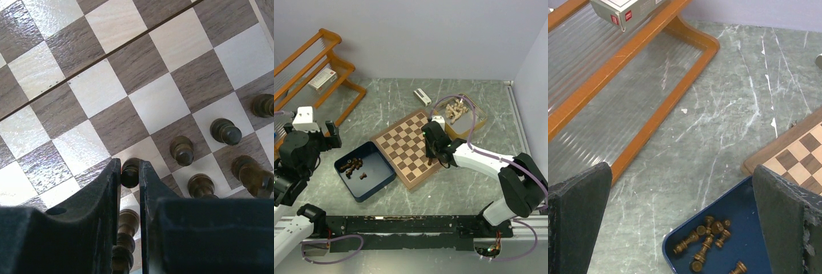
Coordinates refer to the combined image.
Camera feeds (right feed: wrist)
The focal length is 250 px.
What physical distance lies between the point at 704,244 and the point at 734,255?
52mm

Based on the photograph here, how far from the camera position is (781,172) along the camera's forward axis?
0.409m

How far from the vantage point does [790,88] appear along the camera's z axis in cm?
52.8

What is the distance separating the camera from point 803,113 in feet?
1.637

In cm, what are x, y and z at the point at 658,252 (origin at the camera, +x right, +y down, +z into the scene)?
(-3.9, 17.3, 36.6)

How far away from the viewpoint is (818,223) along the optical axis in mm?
70

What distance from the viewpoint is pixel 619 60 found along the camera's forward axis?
32.4 cm

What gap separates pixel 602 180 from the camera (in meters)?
0.137

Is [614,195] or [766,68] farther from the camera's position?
[766,68]

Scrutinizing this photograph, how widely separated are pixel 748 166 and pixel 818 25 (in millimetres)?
452

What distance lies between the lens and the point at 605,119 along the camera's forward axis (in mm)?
464

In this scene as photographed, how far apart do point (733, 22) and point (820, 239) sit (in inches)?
24.97

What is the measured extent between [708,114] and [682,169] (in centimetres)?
12.5

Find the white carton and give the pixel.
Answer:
[632,7]

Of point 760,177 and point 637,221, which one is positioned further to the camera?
point 637,221

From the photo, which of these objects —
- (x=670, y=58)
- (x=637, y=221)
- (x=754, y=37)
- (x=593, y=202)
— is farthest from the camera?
(x=754, y=37)

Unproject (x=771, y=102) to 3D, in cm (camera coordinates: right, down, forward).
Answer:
(18.0, -7.2, 50.7)

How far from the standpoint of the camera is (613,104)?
48.0 cm
